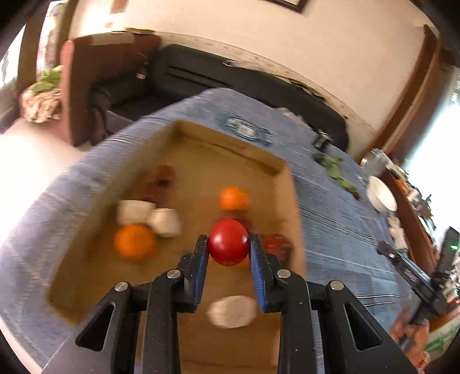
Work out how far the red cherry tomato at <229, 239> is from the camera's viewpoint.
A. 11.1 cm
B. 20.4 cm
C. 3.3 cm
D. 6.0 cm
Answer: A
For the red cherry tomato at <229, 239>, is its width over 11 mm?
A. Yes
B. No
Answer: A
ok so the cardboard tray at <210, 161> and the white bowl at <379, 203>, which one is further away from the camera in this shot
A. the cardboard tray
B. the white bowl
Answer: B
